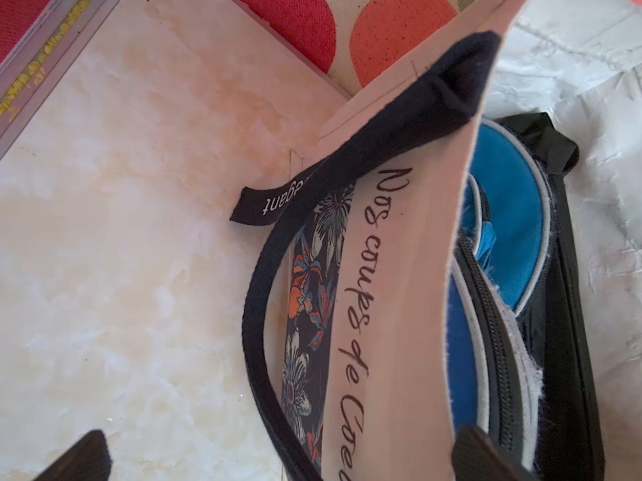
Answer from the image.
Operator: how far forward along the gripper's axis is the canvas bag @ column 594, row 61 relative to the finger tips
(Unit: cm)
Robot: That'd be 17.6cm.
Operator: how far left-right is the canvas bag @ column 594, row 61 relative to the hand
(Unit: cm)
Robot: Probably 19.7cm right.
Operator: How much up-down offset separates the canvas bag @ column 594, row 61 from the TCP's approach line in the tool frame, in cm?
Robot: A correction of 9.1cm up.
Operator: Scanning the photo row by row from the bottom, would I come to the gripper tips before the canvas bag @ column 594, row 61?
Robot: Yes.
